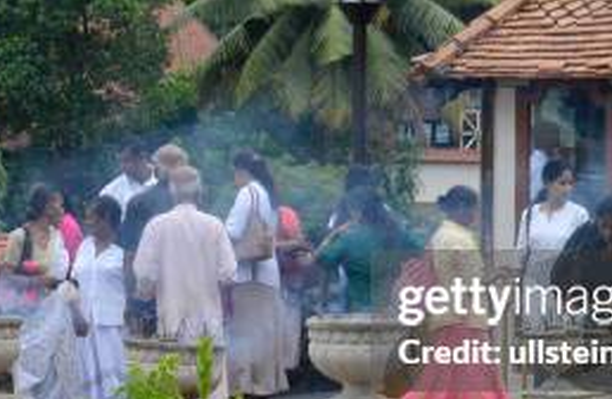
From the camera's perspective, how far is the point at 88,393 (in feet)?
49.3

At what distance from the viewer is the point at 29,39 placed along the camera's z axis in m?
41.4

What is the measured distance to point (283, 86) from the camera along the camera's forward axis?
42.7 m

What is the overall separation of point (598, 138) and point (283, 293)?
4.11 m

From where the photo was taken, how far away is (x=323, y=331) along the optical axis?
45.6 feet

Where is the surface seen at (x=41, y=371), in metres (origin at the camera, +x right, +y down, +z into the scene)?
(-1.57, 1.02, 14.68)

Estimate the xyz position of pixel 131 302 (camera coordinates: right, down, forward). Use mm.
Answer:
(-1115, 660, 15807)

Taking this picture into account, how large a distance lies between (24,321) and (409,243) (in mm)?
2859

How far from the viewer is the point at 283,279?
672 inches

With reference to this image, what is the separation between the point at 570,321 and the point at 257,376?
2.82 m

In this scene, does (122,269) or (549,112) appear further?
(549,112)

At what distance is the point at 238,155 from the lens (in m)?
16.9

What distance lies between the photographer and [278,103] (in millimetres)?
43389

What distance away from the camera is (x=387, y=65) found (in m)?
42.5

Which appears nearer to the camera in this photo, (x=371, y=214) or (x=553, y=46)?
(x=371, y=214)

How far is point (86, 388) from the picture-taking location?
49.2 feet

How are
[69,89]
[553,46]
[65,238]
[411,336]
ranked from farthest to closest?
1. [69,89]
2. [553,46]
3. [65,238]
4. [411,336]

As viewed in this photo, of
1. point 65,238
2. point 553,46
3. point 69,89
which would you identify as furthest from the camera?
point 69,89

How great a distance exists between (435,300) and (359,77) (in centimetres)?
311

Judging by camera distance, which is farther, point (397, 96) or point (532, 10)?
point (397, 96)

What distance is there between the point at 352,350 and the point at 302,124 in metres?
31.1

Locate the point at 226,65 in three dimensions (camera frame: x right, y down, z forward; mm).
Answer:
(-1405, -2371, 43698)

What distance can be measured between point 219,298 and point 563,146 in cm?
571
